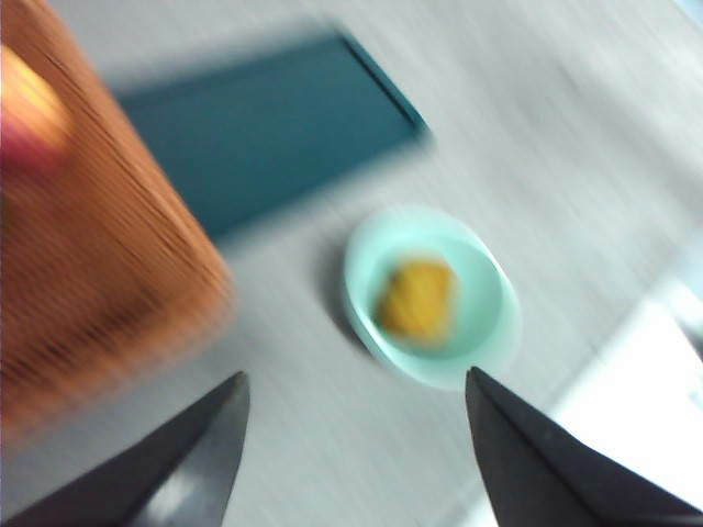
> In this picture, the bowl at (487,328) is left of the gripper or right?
right
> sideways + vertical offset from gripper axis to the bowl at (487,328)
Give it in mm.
88 to the right; 94 down
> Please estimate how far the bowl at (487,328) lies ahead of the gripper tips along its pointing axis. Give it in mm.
207
